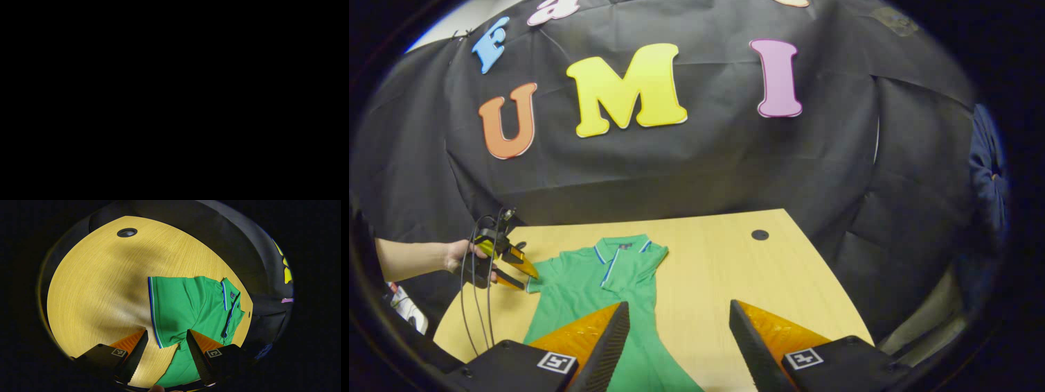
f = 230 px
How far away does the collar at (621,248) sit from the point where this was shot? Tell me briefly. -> Looks like 0.609 m.
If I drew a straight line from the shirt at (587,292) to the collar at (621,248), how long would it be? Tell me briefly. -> Close to 0.200 m.
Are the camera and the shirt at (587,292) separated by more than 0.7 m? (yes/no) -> no
